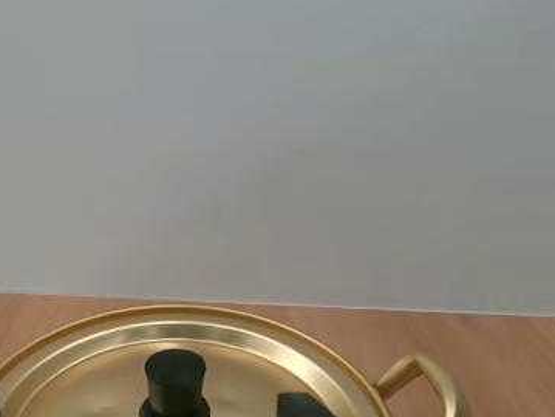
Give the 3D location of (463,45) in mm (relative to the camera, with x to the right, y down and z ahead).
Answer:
(113, -99, 397)

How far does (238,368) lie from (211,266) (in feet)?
0.577

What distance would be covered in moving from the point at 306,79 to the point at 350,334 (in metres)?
0.176

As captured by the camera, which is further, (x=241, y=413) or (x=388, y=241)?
(x=388, y=241)

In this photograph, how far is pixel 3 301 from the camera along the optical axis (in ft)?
1.385

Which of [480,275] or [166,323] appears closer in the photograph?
[166,323]

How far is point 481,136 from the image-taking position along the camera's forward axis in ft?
1.377

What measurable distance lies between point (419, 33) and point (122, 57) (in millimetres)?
183

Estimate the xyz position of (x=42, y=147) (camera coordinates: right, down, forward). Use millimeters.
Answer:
(-158, -41, 394)

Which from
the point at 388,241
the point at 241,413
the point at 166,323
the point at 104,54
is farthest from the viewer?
the point at 388,241

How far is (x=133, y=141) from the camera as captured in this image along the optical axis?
1.306ft

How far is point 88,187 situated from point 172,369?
23.1 centimetres

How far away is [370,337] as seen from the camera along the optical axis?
426 mm

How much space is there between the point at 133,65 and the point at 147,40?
0.017 m

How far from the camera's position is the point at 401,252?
44.7 cm

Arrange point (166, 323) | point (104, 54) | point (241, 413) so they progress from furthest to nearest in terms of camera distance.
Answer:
point (104, 54) > point (166, 323) > point (241, 413)

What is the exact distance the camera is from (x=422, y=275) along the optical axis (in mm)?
456

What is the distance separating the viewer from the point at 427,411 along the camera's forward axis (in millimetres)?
357

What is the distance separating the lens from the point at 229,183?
0.415 m

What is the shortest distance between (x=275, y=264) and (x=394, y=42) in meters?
0.168

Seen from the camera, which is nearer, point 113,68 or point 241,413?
point 241,413

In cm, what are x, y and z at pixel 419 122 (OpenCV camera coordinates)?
(9.1, -5.5, 41.3)

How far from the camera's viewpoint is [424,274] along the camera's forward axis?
1.493ft
